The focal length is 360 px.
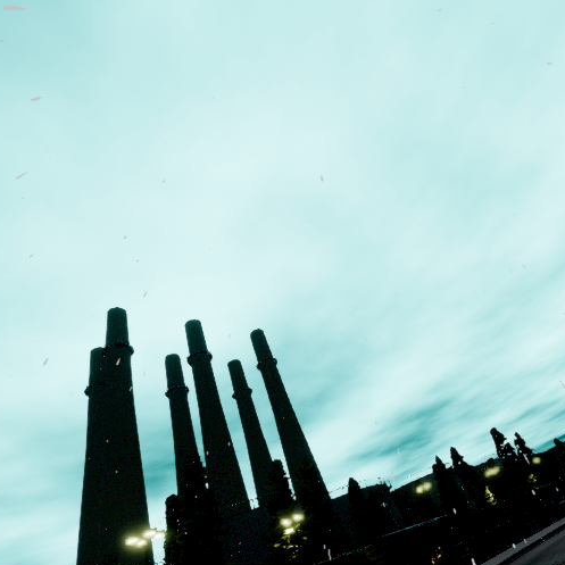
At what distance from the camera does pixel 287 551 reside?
35066 millimetres

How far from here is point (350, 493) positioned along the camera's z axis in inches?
1978

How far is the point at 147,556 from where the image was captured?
23566 mm

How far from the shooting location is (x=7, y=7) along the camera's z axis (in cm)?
281

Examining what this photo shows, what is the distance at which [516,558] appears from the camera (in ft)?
90.2

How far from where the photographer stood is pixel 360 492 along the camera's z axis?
5011cm

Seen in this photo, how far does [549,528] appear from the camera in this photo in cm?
3975

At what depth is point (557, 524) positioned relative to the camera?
39518 mm
